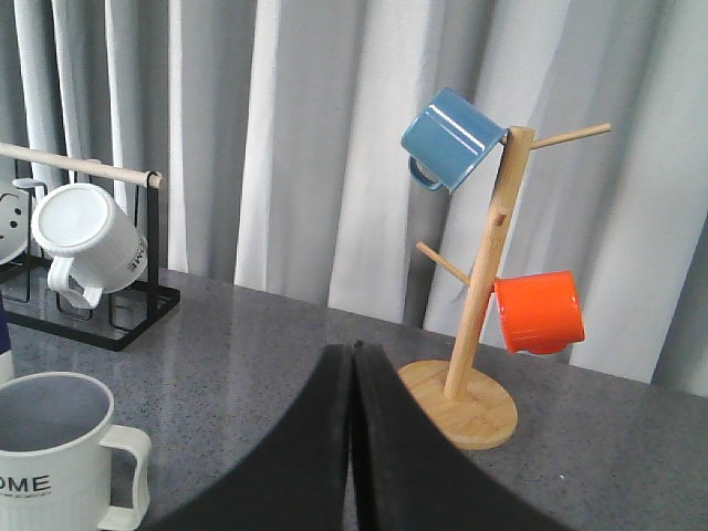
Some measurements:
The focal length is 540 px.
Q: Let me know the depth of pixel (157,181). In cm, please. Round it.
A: In this image, the depth of pixel (157,181) is roughly 58 centimeters.
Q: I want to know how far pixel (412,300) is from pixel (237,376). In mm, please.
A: A straight line from pixel (412,300) to pixel (237,376) would be 265 millimeters long.
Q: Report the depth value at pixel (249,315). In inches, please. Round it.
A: Pixel (249,315) appears at a camera distance of 27 inches.
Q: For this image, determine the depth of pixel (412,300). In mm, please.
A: The distance between the lens and pixel (412,300) is 728 millimeters.
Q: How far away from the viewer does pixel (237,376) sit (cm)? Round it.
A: Pixel (237,376) has a depth from the camera of 57 centimeters.
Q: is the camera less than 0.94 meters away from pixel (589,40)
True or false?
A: True.
